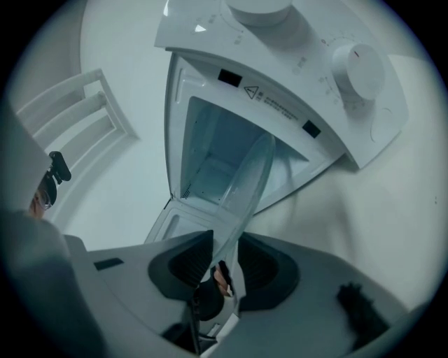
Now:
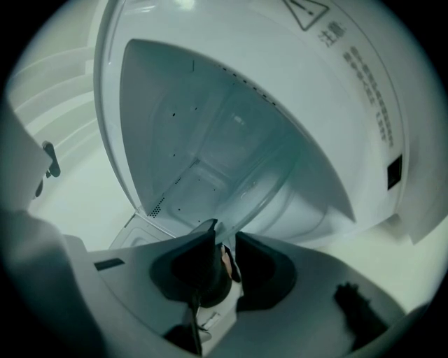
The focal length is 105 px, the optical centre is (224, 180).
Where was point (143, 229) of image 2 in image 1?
[179, 208]
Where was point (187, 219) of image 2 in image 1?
[209, 198]
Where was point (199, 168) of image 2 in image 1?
[212, 160]
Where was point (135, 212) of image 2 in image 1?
[171, 197]
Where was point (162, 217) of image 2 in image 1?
[192, 197]
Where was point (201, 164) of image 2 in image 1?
[213, 156]
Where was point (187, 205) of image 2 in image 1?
[208, 188]
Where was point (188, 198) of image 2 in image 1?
[208, 183]
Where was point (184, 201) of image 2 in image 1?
[205, 185]
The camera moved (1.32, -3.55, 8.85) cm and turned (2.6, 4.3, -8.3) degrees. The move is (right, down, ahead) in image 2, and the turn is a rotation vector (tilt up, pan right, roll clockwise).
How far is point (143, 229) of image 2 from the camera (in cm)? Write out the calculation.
Same point in image 1: (179, 208)
Lens distortion: too large to triangulate
Estimated depth ≈ 19.0 cm
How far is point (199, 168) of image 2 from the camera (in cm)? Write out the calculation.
Same point in image 1: (212, 160)
Lens distortion: small
Corrected for the turn = (212, 160) rotated by (-2.6, -4.3, 8.3) degrees = (207, 163)
Parallax in x = 207 - 199 = 8 px, too small to triangulate
Estimated depth ≈ 36.6 cm
